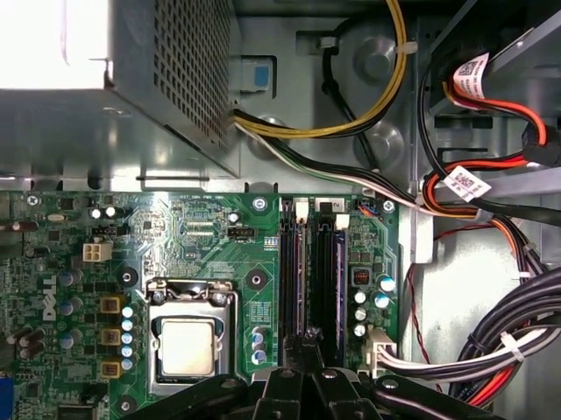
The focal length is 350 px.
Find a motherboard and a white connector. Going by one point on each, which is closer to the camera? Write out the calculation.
Motherboard: pixel (138, 295), depth ≈ 19.9 cm
White connector: pixel (379, 340), depth ≈ 17.6 cm
Compare the depths: 17.6 < 19.9
Closer to the camera: white connector
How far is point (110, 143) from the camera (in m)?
0.105
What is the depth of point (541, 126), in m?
0.120
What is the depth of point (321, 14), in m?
0.206
